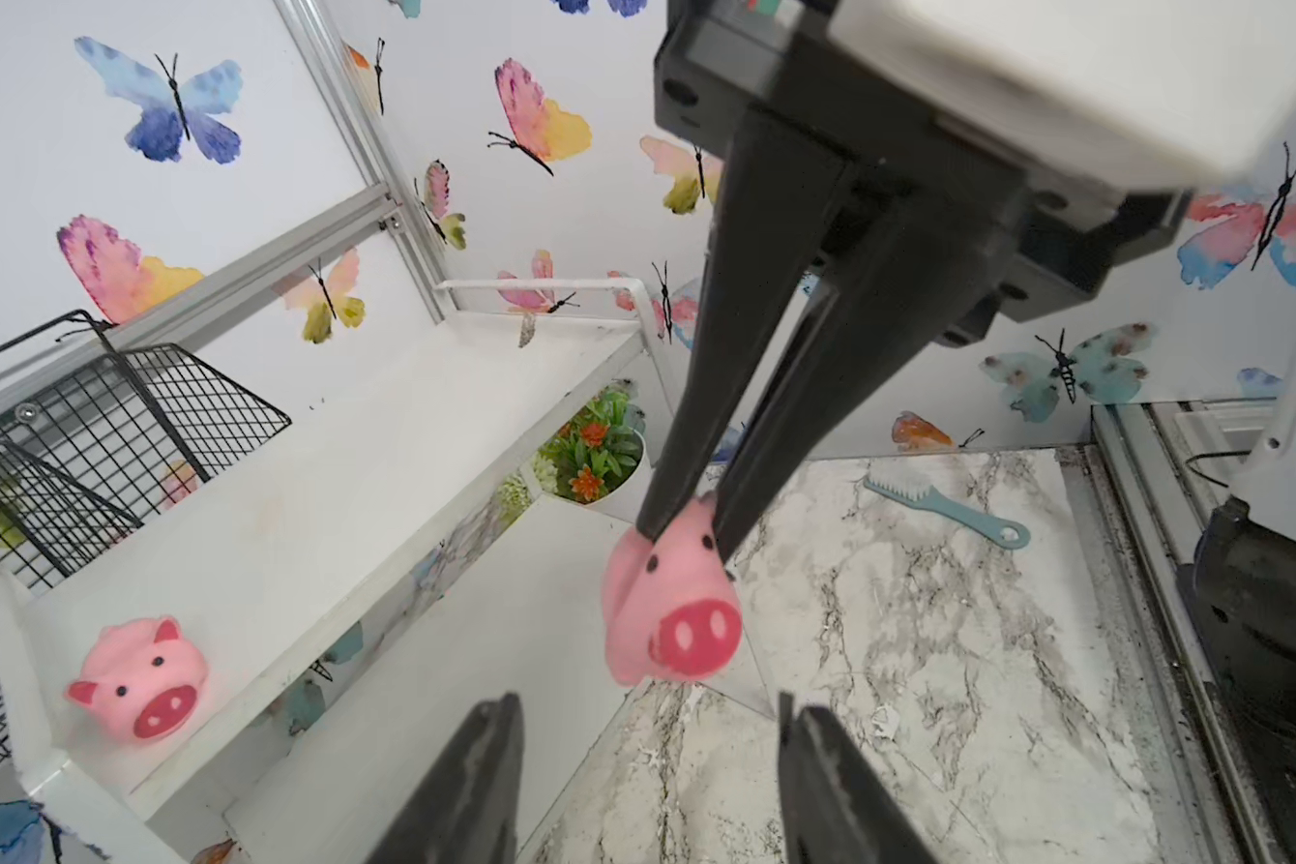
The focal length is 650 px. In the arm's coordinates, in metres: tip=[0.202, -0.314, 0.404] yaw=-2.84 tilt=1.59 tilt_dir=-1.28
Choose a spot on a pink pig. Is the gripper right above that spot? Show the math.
Pink pig: pixel (671, 603)
Where the gripper would land: below the image
Offset right in the image ≈ 0.006 m
Offset up in the image ≈ 0.019 m
Image right, in the arm's axes = (cos(yaw), sin(yaw)) = (cos(-2.84), sin(-2.84)) = (-0.955, -0.297)
Image up, in the arm's axes = (-sin(yaw), cos(yaw)) = (0.297, -0.955)
Move = offset right × image right + offset up × image up = 0.006 × (-0.955, -0.297) + 0.019 × (0.297, -0.955) = (0.000, -0.020) m
Target = tip + move = (0.202, -0.314) + (0.000, -0.020) = (0.202, -0.334) m
Distance to move = √(0.000² + (-0.020)²) = 0.02000 m
Lined up (within 0.02 m)? 0.02000 ≥ 0.02, so no
